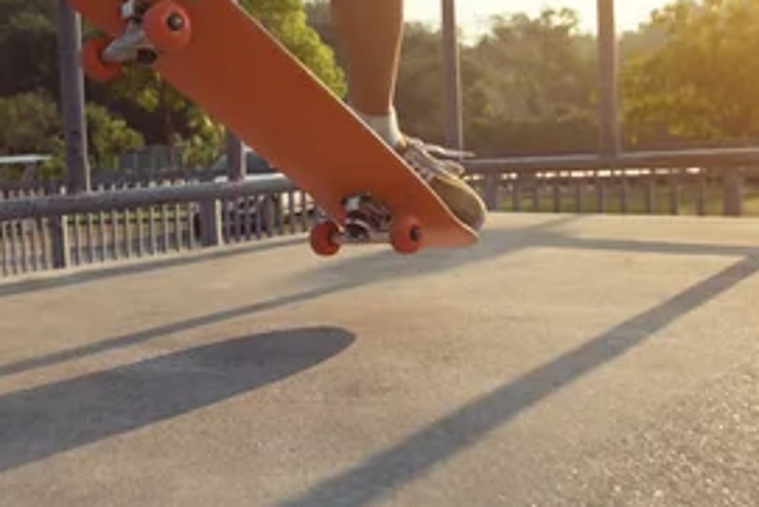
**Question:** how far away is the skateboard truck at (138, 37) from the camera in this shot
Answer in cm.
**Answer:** Close to 133.7 cm.

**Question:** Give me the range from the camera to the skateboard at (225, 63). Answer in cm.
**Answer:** Around 140.2 cm.

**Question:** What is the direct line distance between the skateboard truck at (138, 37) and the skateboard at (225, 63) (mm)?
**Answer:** 134 mm

